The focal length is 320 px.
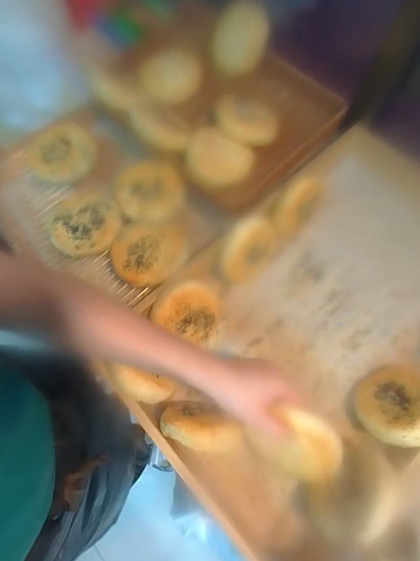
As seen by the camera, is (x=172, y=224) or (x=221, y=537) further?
(x=221, y=537)

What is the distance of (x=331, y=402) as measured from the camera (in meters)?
0.50

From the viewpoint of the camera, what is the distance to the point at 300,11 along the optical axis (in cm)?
89.1

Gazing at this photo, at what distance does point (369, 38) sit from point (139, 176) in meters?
0.95

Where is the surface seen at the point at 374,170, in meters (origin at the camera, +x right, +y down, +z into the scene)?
(0.297, -0.198, 0.584)

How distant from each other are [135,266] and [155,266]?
31mm

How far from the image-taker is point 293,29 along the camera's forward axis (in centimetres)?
96.5

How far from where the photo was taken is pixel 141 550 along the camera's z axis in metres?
1.12

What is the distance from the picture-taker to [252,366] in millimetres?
359

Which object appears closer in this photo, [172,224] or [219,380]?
[219,380]

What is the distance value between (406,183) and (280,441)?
1.609 ft

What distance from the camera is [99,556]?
1.12 m

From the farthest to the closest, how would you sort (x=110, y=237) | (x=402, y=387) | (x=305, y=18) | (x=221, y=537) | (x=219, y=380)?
(x=221, y=537) → (x=305, y=18) → (x=110, y=237) → (x=402, y=387) → (x=219, y=380)

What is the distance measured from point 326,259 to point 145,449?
2.894ft

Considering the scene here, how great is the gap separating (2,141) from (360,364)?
769mm

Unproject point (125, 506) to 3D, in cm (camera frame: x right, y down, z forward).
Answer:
(-30.1, 80.6, 115.5)

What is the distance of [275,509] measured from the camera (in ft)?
1.46

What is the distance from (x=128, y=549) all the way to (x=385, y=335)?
1179 mm

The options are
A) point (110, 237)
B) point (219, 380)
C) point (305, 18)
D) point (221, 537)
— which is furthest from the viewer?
point (221, 537)

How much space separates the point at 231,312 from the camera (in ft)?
1.76

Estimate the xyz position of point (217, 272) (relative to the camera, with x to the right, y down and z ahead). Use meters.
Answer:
(0.013, -0.013, 0.526)

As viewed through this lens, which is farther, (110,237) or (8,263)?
(110,237)

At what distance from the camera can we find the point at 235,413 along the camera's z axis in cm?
34.8
